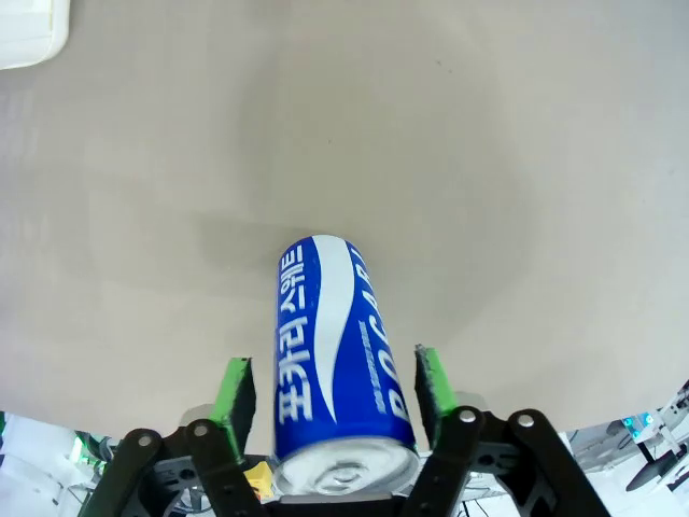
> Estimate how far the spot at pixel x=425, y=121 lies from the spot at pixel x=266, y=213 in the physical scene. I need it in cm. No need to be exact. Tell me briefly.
roughly 10 cm
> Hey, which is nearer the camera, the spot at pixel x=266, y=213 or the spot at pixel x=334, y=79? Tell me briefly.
Going with the spot at pixel x=334, y=79.
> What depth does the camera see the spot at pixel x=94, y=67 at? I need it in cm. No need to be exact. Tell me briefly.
Roughly 14 cm.
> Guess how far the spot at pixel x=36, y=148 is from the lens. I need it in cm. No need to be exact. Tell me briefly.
About 16 cm from the camera.
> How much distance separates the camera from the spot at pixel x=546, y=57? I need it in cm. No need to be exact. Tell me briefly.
17 cm, roughly.
